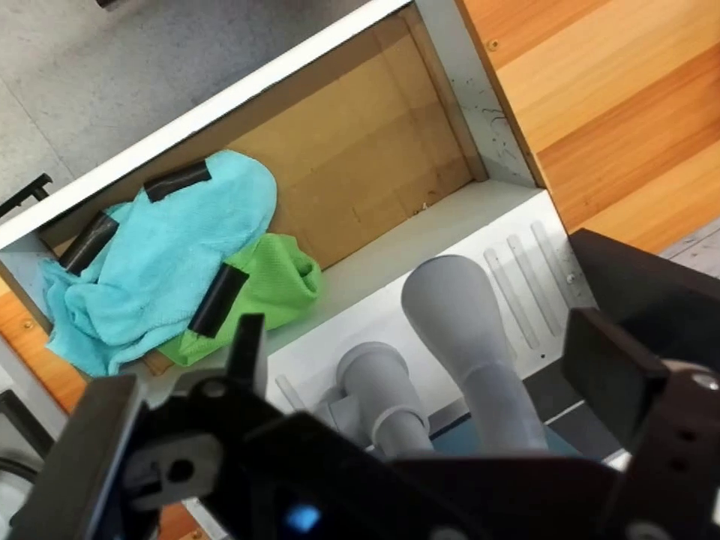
[INFO] range to the spot at pixel <667, 517>: 3.0 in
[INFO] dist the spot at pixel <37, 286> to the spot at pixel <406, 226>: 11.2 in
[INFO] the spot at pixel <406, 226> observed depth: 18.4 in
[INFO] camera-to-spot at pixel <666, 407> distance: 4.2 in
[INFO] lens-to-spot at pixel <478, 481> distance: 3.6 in
[INFO] the spot at pixel <577, 386> camera distance: 6.3 in
